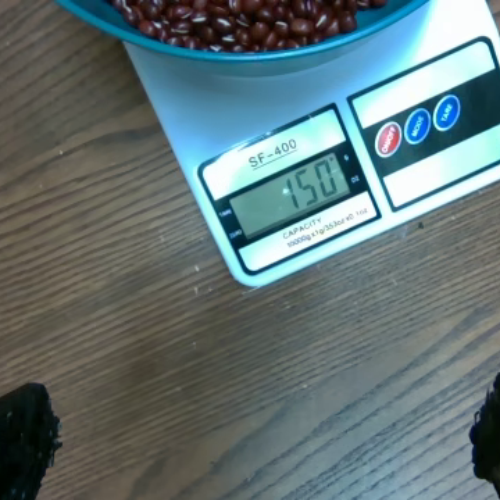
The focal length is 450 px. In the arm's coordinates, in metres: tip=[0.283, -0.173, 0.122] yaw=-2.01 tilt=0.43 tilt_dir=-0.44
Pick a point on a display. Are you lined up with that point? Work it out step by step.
Display: at (311, 185)
Where the gripper would land: (273, 312)
Offset right in the image ~ 0.018 m
Offset up in the image ~ 0.061 m
Image right, in the arm's axes = (cos(yaw), sin(yaw)) = (cos(-2.01), sin(-2.01)) = (-0.425, -0.905)
Image up, in the arm's axes = (-sin(yaw), cos(yaw)) = (0.905, -0.425)
Move = offset right * image right + offset up * image up = 0.018 * (-0.425, -0.905) + 0.061 * (0.905, -0.425) = (0.048, -0.042) m
Target = tip + move = (0.283, -0.173) + (0.048, -0.042) = (0.331, -0.215) m
Distance to move = sqrt(0.048**2 + (-0.042)**2) = 0.064 m
Lined up (within 0.02 m)? 0.064 >= 0.02, so no
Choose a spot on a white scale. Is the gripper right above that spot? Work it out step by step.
White scale: at (327, 150)
Where the gripper would land: (273, 312)
Offset right in the image ~ 0.023 m
Offset up in the image ~ 0.077 m
Image right, in the arm's axes = (cos(yaw), sin(yaw)) = (cos(-2.01), sin(-2.01)) = (-0.425, -0.905)
Image up, in the arm's axes = (-sin(yaw), cos(yaw)) = (0.905, -0.425)
Move = offset right * image right + offset up * image up = 0.023 * (-0.425, -0.905) + 0.077 * (0.905, -0.425) = (0.060, -0.054) m
Target = tip + move = (0.283, -0.173) + (0.060, -0.054) = (0.343, -0.227) m
Distance to move = sqrt(0.060**2 + (-0.054)**2) = 0.081 m
Lined up (within 0.02 m)? 0.081 >= 0.02, so no
